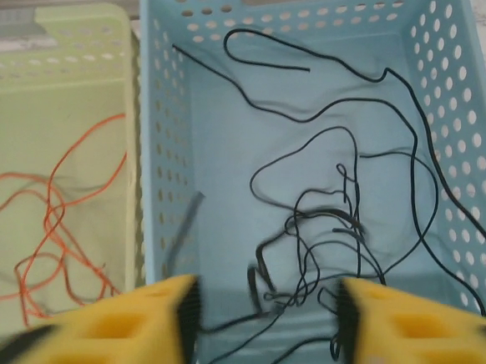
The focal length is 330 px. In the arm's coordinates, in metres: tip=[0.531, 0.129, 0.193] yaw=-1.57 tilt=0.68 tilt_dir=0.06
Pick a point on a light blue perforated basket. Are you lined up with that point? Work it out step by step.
Light blue perforated basket: at (159, 171)
Going straight down, the gripper lands at: (279, 259)
Error right in the picture: about -0.074 m
Error up in the picture: about 0.056 m
Picture right, in the arm's axes = (cos(yaw), sin(yaw)) = (cos(-1.57), sin(-1.57)) = (0.001, -1.000)
Picture up, in the arm's axes = (-sin(yaw), cos(yaw)) = (1.000, 0.001)
Move = error right * picture right + error up * picture up = -0.074 * (0.001, -1.000) + 0.056 * (1.000, 0.001) = (0.056, 0.074) m
Goal = tip + move = (0.531, 0.129) + (0.056, 0.074) = (0.587, 0.203) m
Length of the move = sqrt(0.056^2 + 0.074^2) = 0.093 m
Lined up (within 0.02 m)? 0.093 >= 0.02, so no
